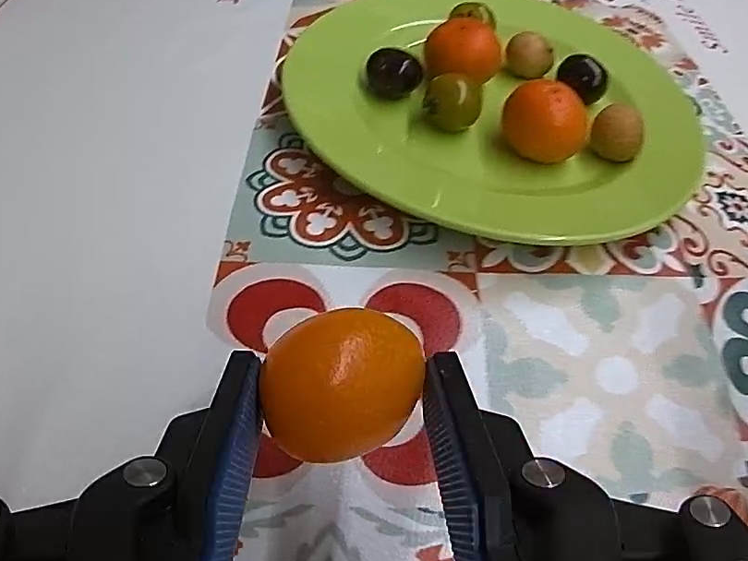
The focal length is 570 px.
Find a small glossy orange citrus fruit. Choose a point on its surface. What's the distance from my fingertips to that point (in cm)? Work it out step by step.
Where the fingertips would meet: pixel (341, 371), depth ≈ 13.1 cm
Small glossy orange citrus fruit: pixel (341, 380), depth ≈ 10.4 cm
Ahead = object depth - fingertip depth = 10.4 - 13.1 = -2.7 cm
Right of the fingertips ≈ 0.0 cm
Down from the fingertips ≈ -0.5 cm
Straight-line distance = √(ahead² + right² + down²) = √((-2.7)² + 0.0² + (-0.5)²) = 2.7 cm
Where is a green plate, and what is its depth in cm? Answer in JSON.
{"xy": [459, 181], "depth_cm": 23.3}
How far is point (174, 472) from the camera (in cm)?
7.6
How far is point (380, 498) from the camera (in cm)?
15.6
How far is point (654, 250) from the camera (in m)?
0.222
